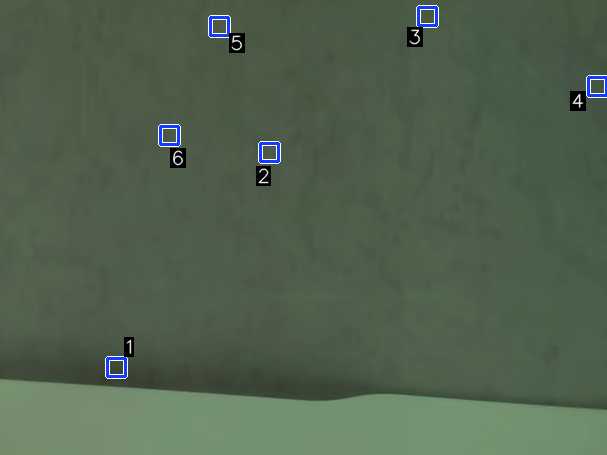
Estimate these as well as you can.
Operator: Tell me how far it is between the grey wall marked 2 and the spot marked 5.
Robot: about 9.9 centimetres
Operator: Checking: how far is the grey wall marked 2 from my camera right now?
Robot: about 56.0 centimetres
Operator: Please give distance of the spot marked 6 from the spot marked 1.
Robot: about 20.5 centimetres
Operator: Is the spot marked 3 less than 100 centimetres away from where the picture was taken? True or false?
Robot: true
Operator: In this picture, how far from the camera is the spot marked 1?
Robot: about 62.5 centimetres
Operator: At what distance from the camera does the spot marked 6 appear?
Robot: about 57.4 centimetres
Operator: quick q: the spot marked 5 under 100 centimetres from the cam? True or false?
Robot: true
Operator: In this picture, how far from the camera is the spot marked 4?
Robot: about 50.8 centimetres
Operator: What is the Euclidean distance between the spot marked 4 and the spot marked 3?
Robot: about 12.2 centimetres
